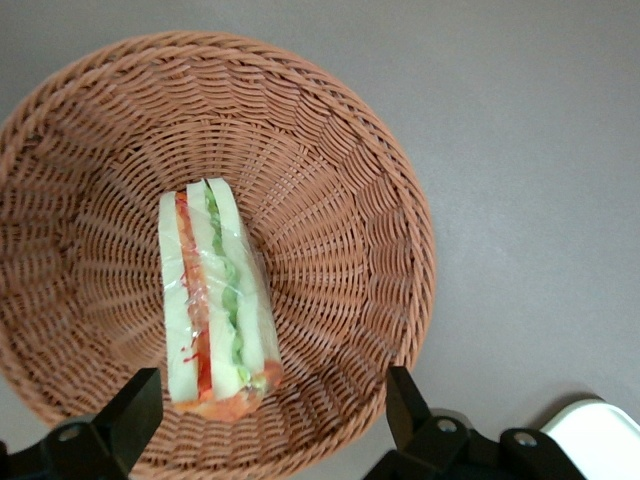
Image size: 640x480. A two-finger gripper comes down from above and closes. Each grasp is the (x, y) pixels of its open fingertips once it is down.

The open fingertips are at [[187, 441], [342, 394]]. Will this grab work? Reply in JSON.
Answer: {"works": false, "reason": "slips"}

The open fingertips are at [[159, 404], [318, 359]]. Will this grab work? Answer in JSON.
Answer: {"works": true}

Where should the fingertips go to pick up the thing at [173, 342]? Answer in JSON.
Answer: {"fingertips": [[155, 360], [286, 309]]}

